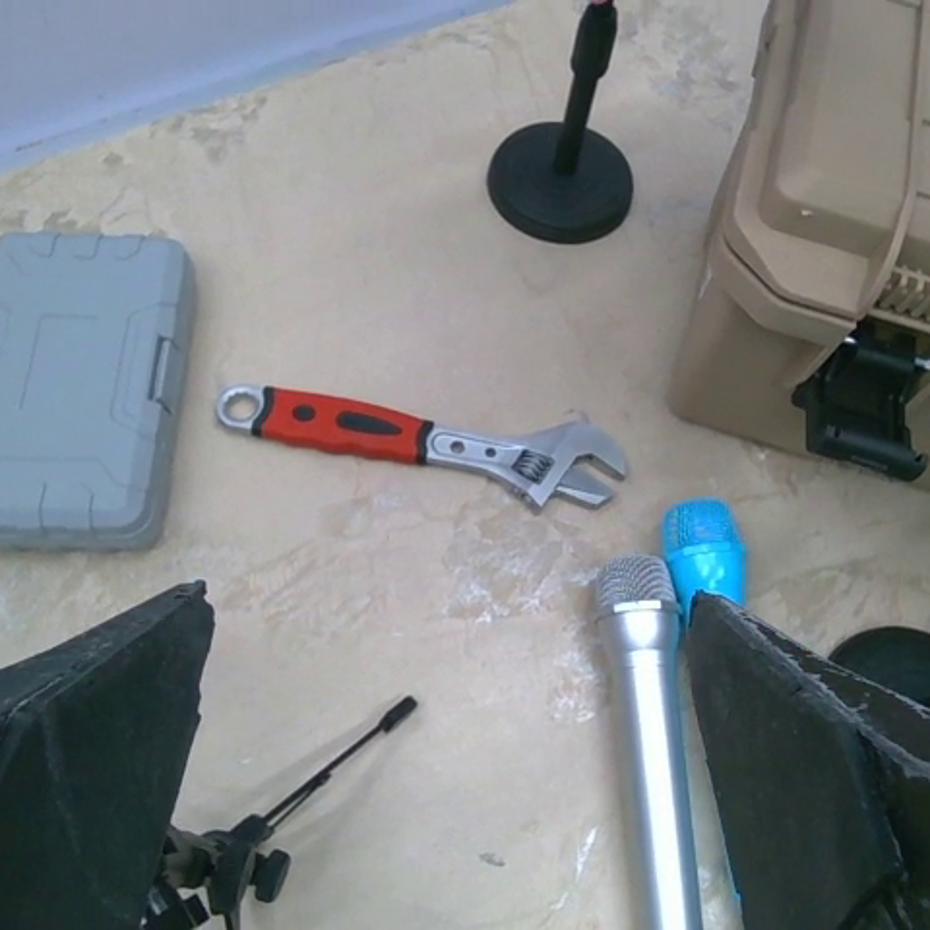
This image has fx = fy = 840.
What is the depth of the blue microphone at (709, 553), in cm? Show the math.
True size ≈ 4.3 cm
Edges: (669, 567), (742, 543)
Size in pixels = √((742 − 669)² + (567 − 543)²) = 77 px
Distance = focal length × true size ÷ size in pixels = 840 × 4.3 ÷ 77 = 46.9 cm
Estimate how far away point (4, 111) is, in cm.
58.3
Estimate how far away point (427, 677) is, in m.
0.467
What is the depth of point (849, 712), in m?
0.090
